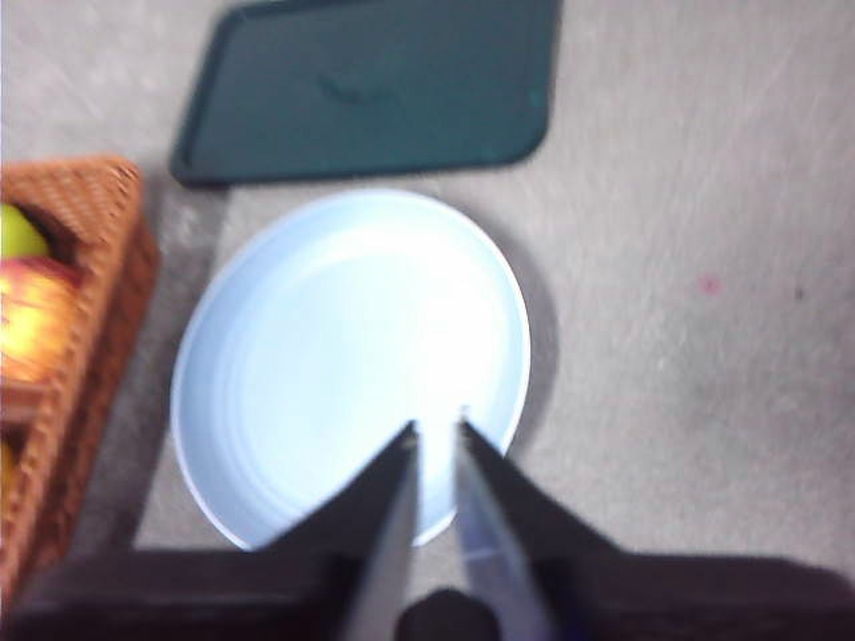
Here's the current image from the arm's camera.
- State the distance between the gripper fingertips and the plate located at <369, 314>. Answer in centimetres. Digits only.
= 22.8
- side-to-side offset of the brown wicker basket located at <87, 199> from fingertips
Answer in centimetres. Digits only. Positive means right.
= -22.7
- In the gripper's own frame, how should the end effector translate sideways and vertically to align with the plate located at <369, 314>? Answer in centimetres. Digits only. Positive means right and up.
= (-4.0, -5.1)
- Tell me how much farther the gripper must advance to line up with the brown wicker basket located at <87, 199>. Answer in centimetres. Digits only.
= 28.9
